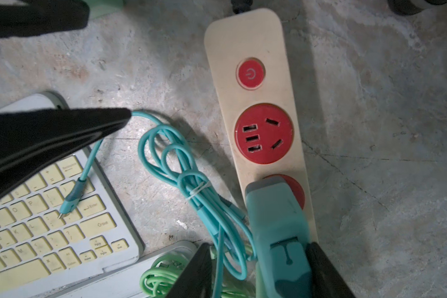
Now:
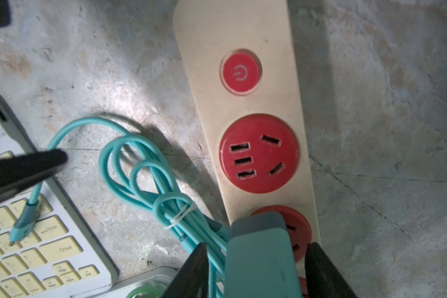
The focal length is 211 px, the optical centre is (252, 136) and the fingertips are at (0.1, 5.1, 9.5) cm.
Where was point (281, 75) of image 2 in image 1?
[279, 75]
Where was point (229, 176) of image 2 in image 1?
[242, 150]
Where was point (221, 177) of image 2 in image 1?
[235, 152]
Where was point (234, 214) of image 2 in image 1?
[246, 181]
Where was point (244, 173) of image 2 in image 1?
[253, 148]
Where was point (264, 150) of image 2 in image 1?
[268, 129]
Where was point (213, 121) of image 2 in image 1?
[230, 109]
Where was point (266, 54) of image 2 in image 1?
[268, 60]
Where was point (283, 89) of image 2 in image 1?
[281, 85]
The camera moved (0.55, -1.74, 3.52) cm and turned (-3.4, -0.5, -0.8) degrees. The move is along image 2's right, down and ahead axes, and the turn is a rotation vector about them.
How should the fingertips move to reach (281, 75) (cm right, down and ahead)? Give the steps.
In image 1: (279, 75)
Lens distortion: small
Corrected for the turn = (279, 75) rotated by (3.4, 0.5, 0.8) degrees = (282, 62)
Disparity in y = 62 - 75 = -13 px
Pixels from centre = 62 - 136 = -74 px
Depth = (focal length · move down - pixels from centre · move ahead) / disparity = (211 · (-1.74) - (-74) · 3.52) / (-13) = (-367.14 - (-260.48)) / (-13) = -106.66 / (-13) = 8.2 cm
Right of the camera ≈ 1.1 cm
Down from the camera ≈ -2.2 cm
Offset = (right, down, depth) - fingertips = (1.1, -2.2, 8.2) - (0.1, 5.1, 9.5) = (1.0, -7.3, -1.3) cm
Between the fingers? no
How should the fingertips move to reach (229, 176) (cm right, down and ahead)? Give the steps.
In image 1: (242, 150)
Lens distortion: small
Corrected for the turn = (242, 150) rotated by (3.4, 0.5, 0.8) degrees = (244, 137)
Disparity in y = 137 - 176 = -39 px
Pixels from centre = 137 - 136 = 1 px
Depth = (focal length · move down - pixels from centre · move ahead) / disparity = (211 · (-1.74) - 1 · 3.52) / (-39) = (-367.14 - 3.52) / (-39) = -370.66 / (-39) = 9.5 cm
Right of the camera = (x - centre x) · depth / focal length = (229 - 252) · 9.5 / 211 = -1.0 cm
Down from the camera = (y - centre y) · depth / focal length = (176 - 136) · 9.5 / 211 = 1.8 cm
Offset = (right, down, depth) - fingertips = (-1.0, 1.8, 9.5) - (0.1, 5.1, 9.5) = (-1.1, -3.3, 0.0) cm
Between the fingers? no
